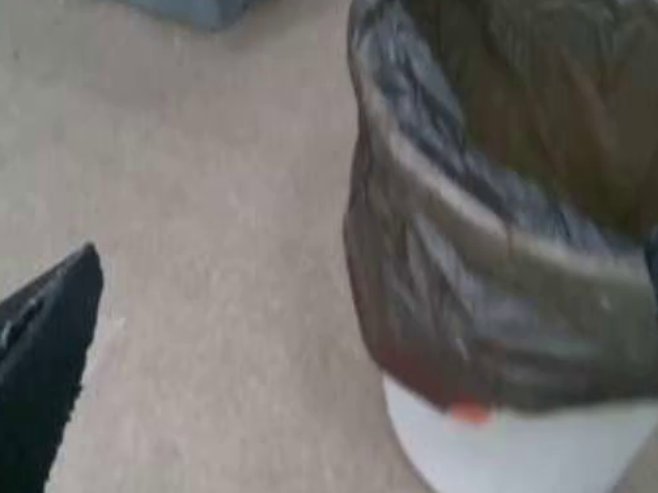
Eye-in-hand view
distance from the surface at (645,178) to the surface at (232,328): 13 in
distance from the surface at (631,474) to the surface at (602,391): 9 in
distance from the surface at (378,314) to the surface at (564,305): 4 in
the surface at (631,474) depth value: 19 in
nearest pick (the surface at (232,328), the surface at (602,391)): the surface at (602,391)
